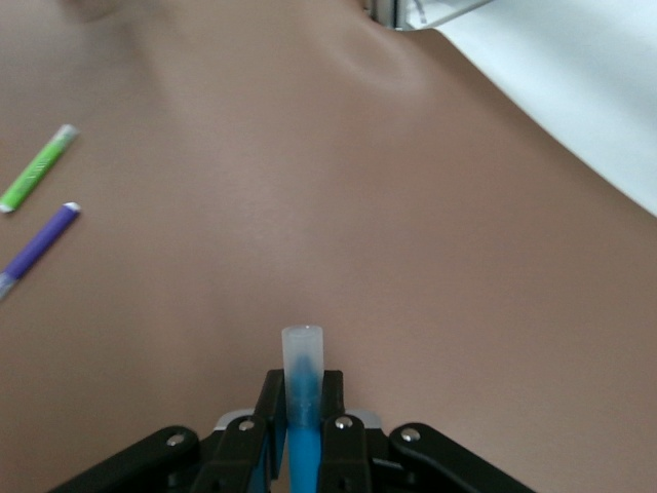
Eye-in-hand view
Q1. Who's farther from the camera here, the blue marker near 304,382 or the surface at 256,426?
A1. the blue marker near 304,382

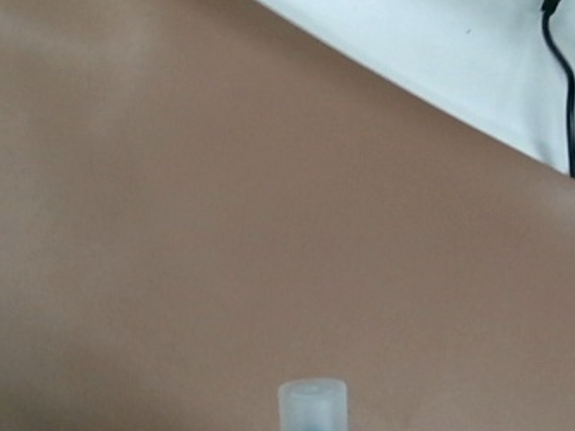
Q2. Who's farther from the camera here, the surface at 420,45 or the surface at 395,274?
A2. the surface at 420,45

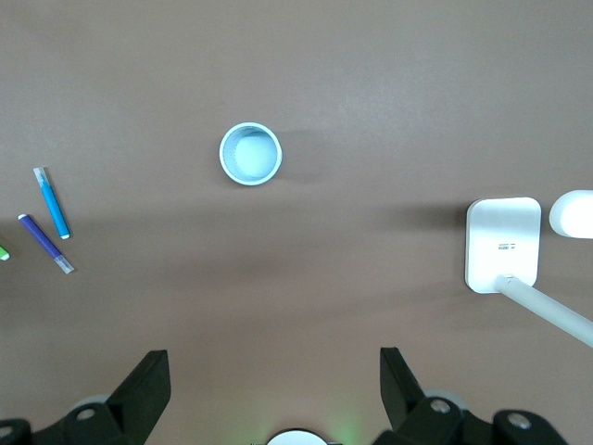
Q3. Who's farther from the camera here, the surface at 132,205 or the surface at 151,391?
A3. the surface at 132,205

